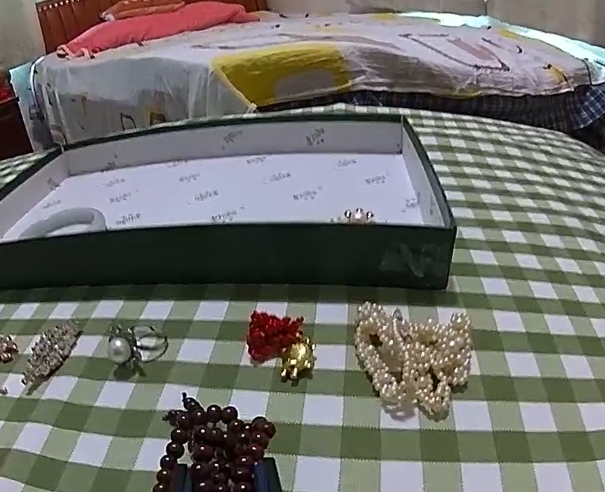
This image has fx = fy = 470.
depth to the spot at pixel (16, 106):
186.0 centimeters
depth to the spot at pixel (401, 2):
186.9 centimeters
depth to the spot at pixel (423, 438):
15.2 centimeters
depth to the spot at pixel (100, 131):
118.2 centimeters
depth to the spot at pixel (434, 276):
22.4 centimeters
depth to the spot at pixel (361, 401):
16.8 centimeters
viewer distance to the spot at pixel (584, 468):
13.4 centimeters
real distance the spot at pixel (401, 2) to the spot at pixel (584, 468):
213.3 centimeters
